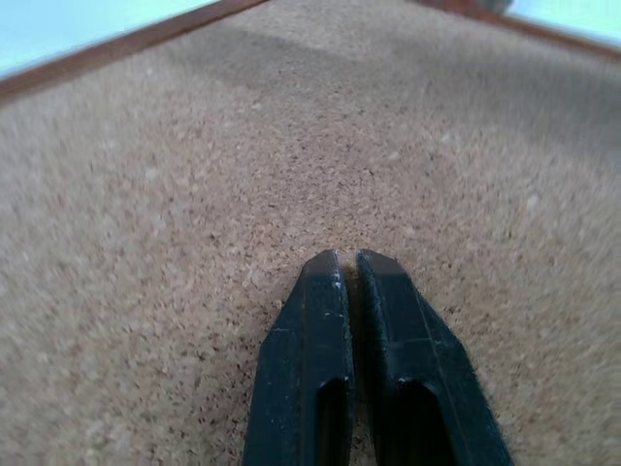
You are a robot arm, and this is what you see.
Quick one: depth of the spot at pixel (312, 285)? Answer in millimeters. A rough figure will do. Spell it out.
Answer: eighty-five millimetres
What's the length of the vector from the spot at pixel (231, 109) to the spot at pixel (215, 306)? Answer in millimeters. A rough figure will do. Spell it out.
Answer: ninety-three millimetres
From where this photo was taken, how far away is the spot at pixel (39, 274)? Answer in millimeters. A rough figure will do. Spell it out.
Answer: one hundred six millimetres
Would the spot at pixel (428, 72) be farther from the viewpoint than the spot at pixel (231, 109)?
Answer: yes
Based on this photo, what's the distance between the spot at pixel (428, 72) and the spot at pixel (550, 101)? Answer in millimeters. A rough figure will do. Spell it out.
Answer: fifty-seven millimetres
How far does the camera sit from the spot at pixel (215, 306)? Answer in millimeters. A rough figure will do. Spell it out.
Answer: one hundred one millimetres
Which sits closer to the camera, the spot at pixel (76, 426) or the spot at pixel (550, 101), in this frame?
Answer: the spot at pixel (76, 426)
